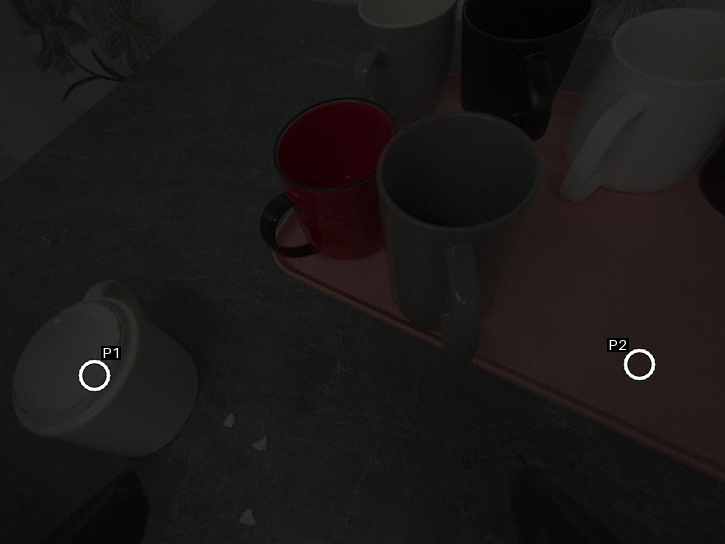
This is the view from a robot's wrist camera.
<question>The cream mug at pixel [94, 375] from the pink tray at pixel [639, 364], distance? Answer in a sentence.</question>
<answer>The 3D distance between the cream mug at pixel [94, 375] and the pink tray at pixel [639, 364] comes to 13.1 inches.</answer>
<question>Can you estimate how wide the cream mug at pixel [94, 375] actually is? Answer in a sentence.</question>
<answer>The cream mug at pixel [94, 375] has a width of 4.3 inches.</answer>
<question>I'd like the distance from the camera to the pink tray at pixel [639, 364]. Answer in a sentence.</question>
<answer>From the lens, the pink tray at pixel [639, 364] is about 9.2 inches away.</answer>
